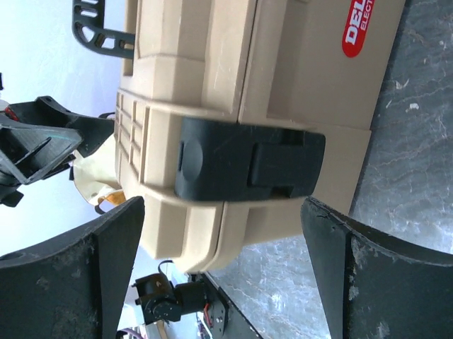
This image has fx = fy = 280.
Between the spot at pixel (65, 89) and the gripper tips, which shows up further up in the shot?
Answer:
the spot at pixel (65, 89)
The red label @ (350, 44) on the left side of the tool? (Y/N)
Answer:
N
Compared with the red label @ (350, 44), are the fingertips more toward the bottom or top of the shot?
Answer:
bottom
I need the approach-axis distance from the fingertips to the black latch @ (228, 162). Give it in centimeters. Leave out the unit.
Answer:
3.0
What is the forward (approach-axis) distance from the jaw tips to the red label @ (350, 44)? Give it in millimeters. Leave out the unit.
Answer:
137
